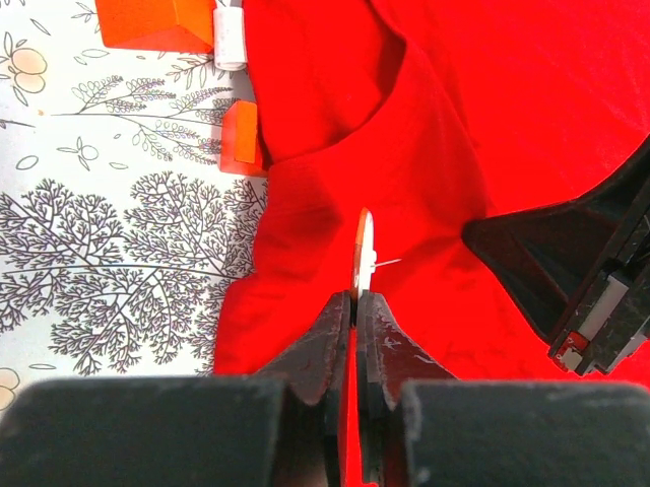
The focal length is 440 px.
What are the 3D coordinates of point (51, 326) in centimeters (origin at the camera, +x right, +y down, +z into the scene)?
(-10.0, 3.0, 16.9)

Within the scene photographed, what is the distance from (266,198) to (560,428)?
0.187 m

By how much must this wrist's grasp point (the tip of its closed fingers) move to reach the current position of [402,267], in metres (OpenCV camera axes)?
(0.029, -0.008, 0.076)

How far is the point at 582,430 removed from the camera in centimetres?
2.9

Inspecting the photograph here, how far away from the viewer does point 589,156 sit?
32.3 centimetres

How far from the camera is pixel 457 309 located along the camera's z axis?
24.6cm

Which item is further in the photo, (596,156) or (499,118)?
(596,156)

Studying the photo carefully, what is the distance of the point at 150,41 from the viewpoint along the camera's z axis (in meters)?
0.181

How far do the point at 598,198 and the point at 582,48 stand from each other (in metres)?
0.242

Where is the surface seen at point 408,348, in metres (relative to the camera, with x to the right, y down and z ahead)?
(0.018, 0.022, 0.091)

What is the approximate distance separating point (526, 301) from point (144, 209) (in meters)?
0.175

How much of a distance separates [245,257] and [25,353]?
87 mm

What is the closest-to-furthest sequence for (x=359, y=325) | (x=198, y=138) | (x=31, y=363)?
(x=359, y=325) → (x=31, y=363) → (x=198, y=138)

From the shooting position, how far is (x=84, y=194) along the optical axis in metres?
0.175

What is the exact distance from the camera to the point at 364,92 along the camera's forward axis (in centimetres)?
20.5

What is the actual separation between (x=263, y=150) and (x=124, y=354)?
0.099 meters

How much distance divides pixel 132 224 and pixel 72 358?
5.5 cm

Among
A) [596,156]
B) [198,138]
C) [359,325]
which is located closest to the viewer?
[359,325]

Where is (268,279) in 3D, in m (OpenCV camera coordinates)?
(-0.024, 0.016, 0.191)

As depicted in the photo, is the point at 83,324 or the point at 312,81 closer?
the point at 83,324

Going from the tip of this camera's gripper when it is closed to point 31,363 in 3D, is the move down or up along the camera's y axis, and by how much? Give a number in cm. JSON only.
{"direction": "down", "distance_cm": 2.3}

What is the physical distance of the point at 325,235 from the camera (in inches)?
7.59

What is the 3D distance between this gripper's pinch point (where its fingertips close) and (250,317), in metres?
0.060

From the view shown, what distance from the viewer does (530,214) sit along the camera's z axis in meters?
0.192

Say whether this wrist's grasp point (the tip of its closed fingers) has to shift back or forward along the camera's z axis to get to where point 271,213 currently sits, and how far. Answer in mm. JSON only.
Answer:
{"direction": "forward", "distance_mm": 42}

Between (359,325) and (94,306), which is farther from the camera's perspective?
(94,306)

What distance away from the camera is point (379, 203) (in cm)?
21.3
